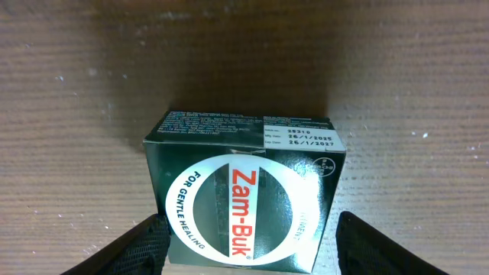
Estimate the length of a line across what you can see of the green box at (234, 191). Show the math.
Physical size ~ 6.0 cm
Edges: (154, 188), (333, 196)
Size in the image = sqrt((333 - 154)**2 + (196 - 188)**2) = 179 px
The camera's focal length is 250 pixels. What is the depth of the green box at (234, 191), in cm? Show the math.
Distance = focal length * physical size / size in the image = 250 * 6.0 / 179 = 8.4 cm
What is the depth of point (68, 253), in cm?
14.1
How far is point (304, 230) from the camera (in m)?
0.092
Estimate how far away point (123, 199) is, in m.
0.119
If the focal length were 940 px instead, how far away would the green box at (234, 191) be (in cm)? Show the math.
Distance = focal length * physical size / size in the image = 940 * 6.0 / 179 = 31.5 cm
